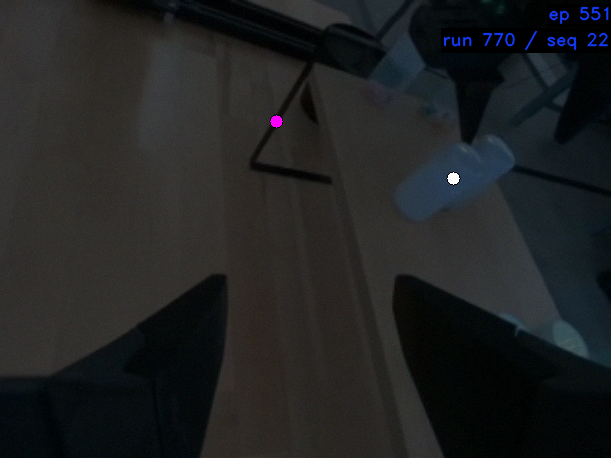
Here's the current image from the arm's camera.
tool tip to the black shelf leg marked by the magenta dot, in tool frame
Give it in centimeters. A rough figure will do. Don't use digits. Left zero centimetres; up one centimetre; forward thirty-five centimetres.
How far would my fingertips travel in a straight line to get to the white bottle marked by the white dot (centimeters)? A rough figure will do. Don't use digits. Twenty-two centimetres.
